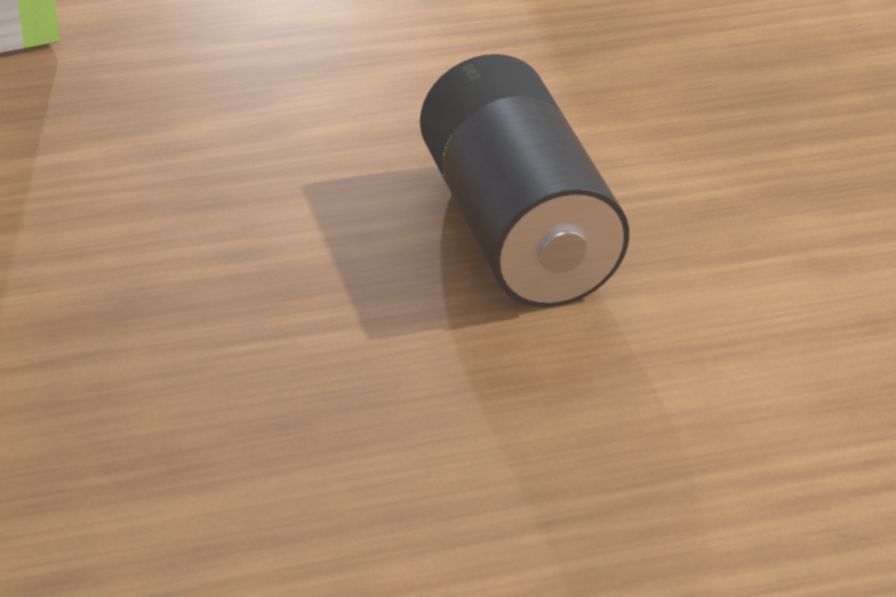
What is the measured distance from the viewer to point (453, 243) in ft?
1.773

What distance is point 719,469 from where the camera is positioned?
47.6 cm

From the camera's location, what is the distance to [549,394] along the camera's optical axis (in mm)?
496

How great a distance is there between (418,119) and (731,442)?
0.145 metres

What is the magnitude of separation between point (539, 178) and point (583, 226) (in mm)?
15

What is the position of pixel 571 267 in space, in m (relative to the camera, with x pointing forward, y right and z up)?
(0.513, 0.028, 0.007)

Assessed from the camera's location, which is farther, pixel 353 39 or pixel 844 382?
pixel 353 39

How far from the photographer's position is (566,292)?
519 millimetres

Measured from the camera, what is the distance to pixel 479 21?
0.624 m

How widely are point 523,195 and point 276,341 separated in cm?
6.5

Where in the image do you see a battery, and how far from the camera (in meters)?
[523,181], 0.506 meters

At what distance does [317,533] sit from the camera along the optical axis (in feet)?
1.511

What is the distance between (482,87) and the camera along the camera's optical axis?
536mm

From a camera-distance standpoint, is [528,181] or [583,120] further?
[583,120]

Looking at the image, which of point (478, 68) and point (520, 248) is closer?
point (520, 248)

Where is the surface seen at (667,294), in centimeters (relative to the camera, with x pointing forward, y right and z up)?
(52.5, 5.2, 0.1)

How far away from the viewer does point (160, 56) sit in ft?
1.998

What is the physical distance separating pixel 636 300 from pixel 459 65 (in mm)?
74
